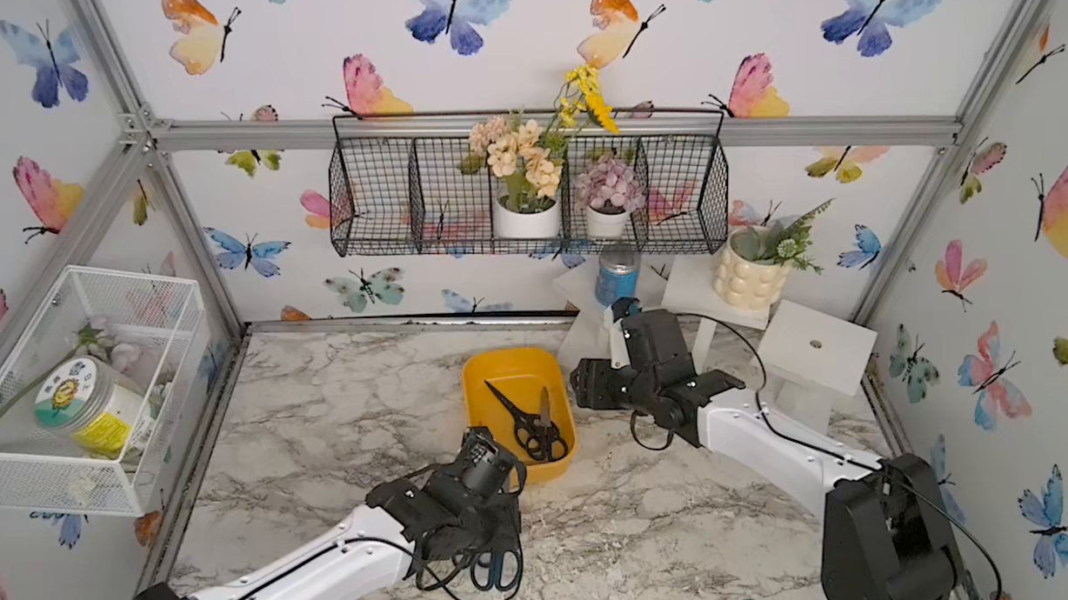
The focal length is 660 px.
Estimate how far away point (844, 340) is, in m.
1.001
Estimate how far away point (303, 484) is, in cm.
101.8
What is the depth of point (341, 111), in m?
0.954
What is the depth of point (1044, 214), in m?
0.832
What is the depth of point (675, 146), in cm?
95.2
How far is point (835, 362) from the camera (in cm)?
97.7
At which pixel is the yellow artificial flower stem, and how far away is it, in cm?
(584, 93), 83.3 cm
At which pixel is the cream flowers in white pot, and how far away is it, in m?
(524, 163), 0.823 m
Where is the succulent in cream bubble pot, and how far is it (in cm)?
(755, 263), 87.8 cm
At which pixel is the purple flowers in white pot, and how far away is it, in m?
(608, 190), 0.900 m
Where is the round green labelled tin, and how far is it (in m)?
(82, 397), 0.645 m
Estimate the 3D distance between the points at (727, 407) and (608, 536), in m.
0.373
